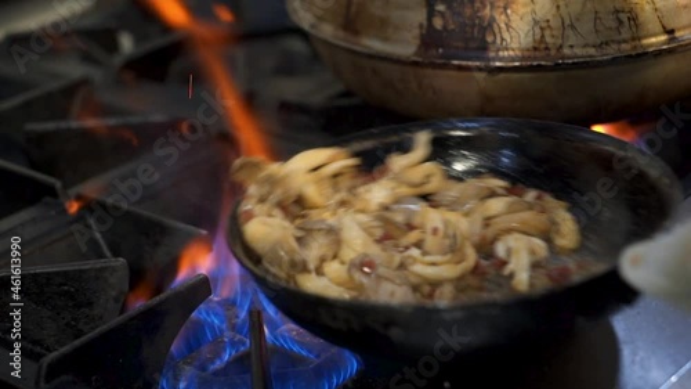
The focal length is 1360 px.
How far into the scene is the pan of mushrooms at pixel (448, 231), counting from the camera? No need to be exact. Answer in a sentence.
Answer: Seen from the camera, the pan of mushrooms at pixel (448, 231) lies at a depth of 0.83 metres.
